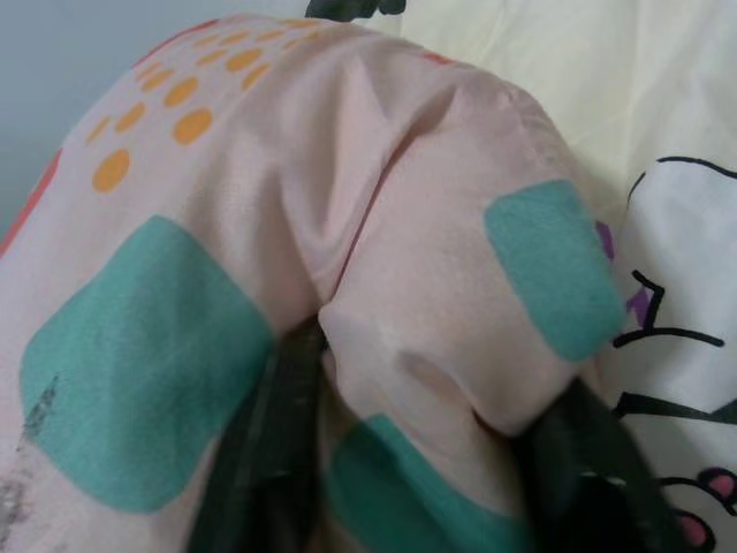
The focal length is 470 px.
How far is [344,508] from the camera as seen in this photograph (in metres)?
0.071

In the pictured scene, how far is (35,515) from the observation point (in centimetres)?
7.2

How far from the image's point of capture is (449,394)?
0.223ft

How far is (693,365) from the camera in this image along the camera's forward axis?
112 mm

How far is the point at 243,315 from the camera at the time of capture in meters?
0.085

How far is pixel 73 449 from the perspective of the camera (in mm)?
73

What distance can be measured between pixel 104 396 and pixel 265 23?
13.3 centimetres

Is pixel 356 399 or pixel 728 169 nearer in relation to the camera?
pixel 356 399

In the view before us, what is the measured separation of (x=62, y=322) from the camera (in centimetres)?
8.6

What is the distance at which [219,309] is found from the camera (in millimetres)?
82

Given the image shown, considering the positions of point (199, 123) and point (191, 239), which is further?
point (199, 123)

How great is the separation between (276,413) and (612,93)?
158 mm

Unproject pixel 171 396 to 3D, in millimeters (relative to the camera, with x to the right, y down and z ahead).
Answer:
(-31, 20, 74)

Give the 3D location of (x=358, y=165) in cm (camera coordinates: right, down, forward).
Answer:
(-0.2, -2.2, 9.7)

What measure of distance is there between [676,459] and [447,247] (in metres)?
0.083

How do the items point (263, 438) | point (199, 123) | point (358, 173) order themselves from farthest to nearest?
point (199, 123)
point (358, 173)
point (263, 438)

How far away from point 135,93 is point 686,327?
0.175 meters

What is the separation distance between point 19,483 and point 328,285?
0.197ft

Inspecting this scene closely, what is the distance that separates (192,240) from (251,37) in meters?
0.090

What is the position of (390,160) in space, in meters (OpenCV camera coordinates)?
(0.005, -0.023, 0.097)

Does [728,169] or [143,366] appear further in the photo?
[728,169]

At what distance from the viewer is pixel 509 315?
0.221 ft

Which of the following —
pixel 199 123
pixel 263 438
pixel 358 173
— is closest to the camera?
pixel 263 438
